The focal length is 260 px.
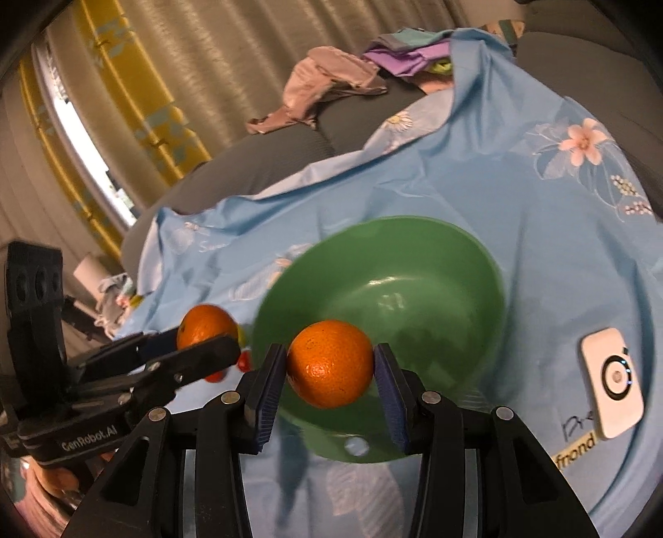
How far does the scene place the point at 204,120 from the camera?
798 millimetres

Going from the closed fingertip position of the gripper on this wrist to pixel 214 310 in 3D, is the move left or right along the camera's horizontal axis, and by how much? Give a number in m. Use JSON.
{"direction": "left", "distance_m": 0.069}

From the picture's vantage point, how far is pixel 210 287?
0.465m

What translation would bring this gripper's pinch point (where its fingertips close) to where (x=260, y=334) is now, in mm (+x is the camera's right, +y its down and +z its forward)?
(-65, 9, 96)

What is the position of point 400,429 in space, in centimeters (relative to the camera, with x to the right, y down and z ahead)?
(2.2, 4.6, 6.9)

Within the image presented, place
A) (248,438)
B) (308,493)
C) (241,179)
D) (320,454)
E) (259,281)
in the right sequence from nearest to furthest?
(248,438)
(320,454)
(308,493)
(259,281)
(241,179)

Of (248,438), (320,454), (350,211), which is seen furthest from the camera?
(350,211)

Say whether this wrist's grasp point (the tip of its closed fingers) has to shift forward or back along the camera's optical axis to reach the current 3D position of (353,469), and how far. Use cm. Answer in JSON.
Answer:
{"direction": "forward", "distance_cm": 3.7}

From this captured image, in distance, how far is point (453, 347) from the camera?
0.200 m

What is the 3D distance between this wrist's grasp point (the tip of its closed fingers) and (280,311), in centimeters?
13.6

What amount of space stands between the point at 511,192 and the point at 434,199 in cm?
13.6

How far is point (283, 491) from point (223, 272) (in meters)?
0.434

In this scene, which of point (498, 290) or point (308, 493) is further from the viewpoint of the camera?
point (308, 493)

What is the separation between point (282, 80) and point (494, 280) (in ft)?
3.407

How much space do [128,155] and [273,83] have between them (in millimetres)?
701

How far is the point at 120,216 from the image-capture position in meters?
0.872

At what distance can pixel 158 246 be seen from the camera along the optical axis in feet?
2.014

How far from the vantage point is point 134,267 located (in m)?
0.662

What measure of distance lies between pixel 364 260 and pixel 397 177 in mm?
226

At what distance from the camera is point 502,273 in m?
0.232

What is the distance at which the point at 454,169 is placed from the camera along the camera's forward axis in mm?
410

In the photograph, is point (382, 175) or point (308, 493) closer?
point (308, 493)

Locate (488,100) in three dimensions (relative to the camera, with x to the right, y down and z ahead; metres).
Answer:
(0.342, -0.398, 0.366)

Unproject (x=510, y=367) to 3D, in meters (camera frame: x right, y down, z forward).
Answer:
(0.150, 0.069, 0.166)

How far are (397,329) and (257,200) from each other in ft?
1.555

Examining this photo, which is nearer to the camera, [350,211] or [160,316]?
[350,211]

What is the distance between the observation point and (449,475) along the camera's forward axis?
0.044 meters
